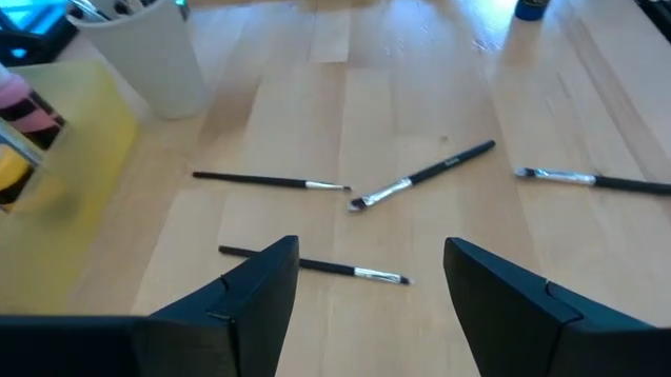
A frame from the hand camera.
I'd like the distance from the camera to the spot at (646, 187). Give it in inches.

9.7 inches.

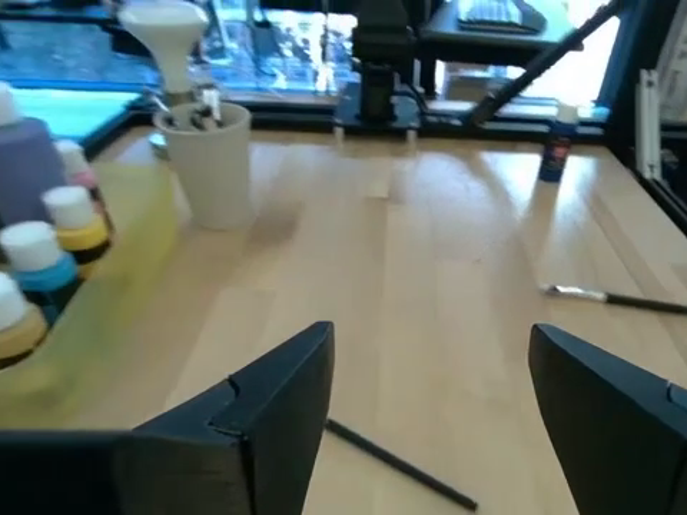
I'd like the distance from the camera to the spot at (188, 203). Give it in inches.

19.0 inches.

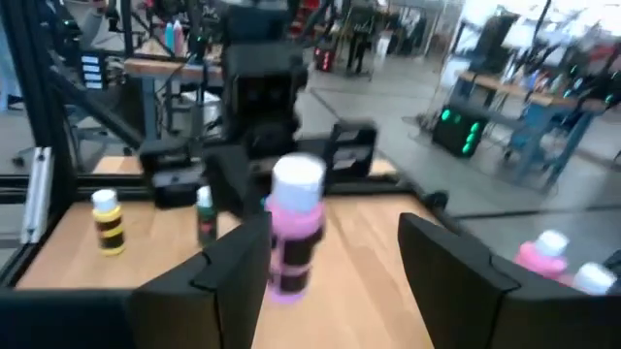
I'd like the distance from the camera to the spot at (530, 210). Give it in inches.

104.1 inches.

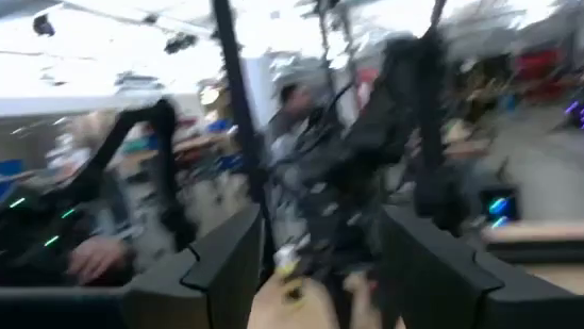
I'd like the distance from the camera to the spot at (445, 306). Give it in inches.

2.8 inches.

